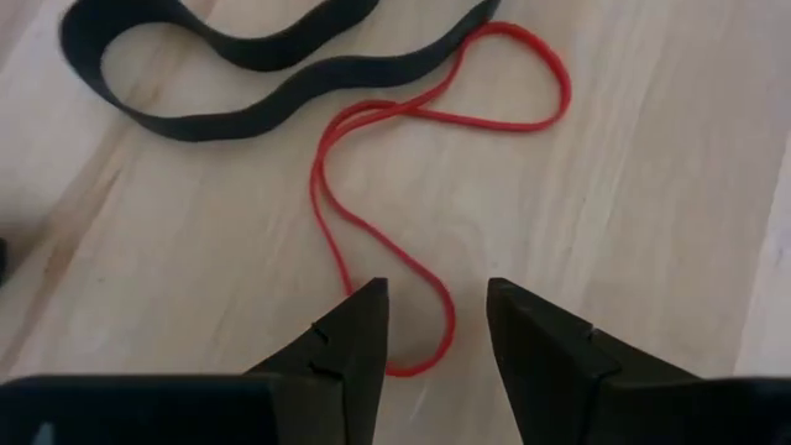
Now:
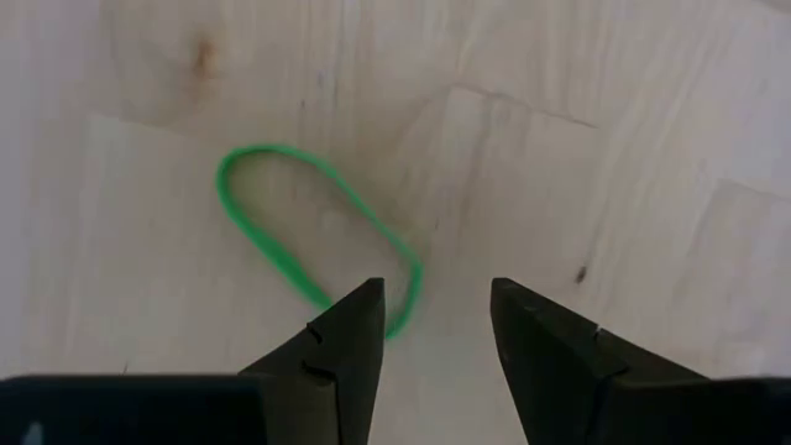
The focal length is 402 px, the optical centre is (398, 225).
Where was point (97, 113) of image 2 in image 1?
out of view
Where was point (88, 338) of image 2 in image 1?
out of view
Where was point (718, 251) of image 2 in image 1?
out of view
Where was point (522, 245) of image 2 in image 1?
out of view
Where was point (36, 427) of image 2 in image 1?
on the gripper
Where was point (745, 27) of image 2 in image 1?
out of view
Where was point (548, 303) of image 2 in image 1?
on the gripper
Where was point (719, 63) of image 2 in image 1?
out of view
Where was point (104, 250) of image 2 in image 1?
out of view
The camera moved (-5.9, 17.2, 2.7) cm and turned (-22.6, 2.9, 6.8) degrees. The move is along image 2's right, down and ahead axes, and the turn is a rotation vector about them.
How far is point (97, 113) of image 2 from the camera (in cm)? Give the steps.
Same point in image 1: out of view, so can't triangulate
Depth by eye ≈ 10.7 cm
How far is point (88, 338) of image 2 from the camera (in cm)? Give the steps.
Same point in image 1: out of view, so can't triangulate
Depth by eye ≈ 11.9 cm
